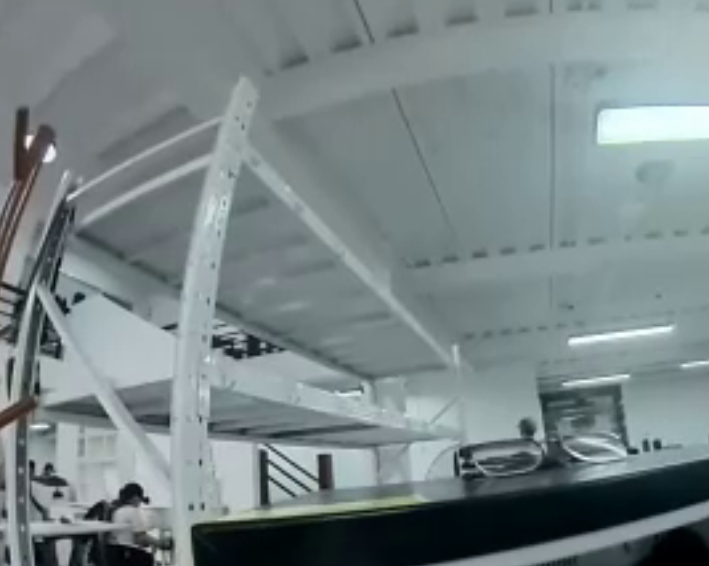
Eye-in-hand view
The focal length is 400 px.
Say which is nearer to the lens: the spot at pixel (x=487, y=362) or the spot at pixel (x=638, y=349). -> the spot at pixel (x=638, y=349)
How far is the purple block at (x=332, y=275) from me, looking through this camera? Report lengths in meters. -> I'd need a view that shows the purple block, and this one doesn't.
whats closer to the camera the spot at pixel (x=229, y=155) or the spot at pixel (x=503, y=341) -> the spot at pixel (x=229, y=155)
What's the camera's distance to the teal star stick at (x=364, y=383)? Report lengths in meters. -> The camera can't see the teal star stick from here.
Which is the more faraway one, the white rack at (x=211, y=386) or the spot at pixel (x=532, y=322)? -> the spot at pixel (x=532, y=322)
